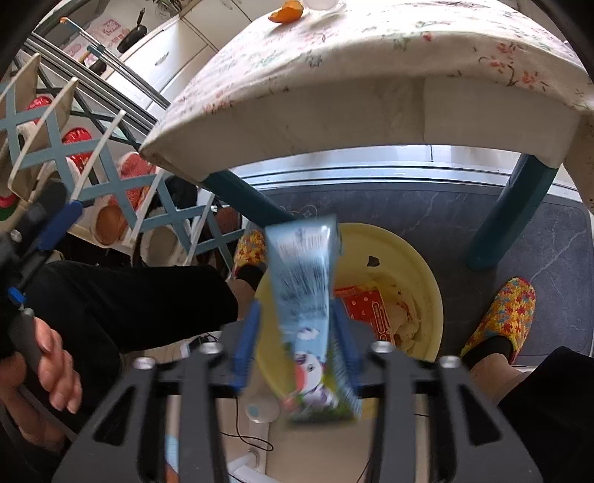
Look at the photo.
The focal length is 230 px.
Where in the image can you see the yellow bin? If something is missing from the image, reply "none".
<419, 268>

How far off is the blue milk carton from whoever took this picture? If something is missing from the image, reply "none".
The depth of the blue milk carton is 4.1 inches.

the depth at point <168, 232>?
The depth of point <168, 232> is 20.1 inches.

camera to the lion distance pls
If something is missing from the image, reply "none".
none

